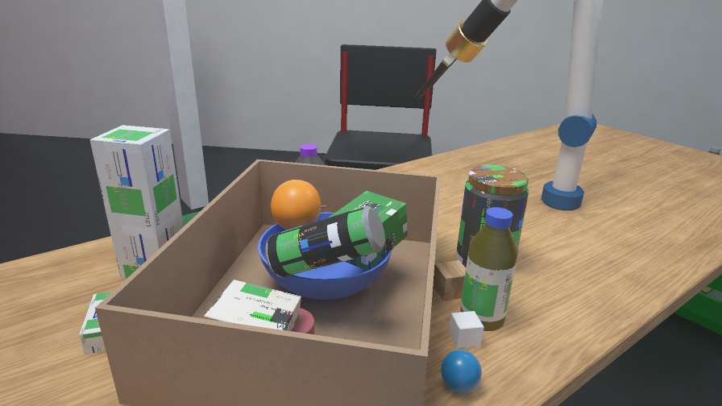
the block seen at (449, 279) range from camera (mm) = 643
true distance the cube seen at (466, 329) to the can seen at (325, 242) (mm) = 196
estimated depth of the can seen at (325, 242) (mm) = 530
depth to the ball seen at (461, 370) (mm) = 493
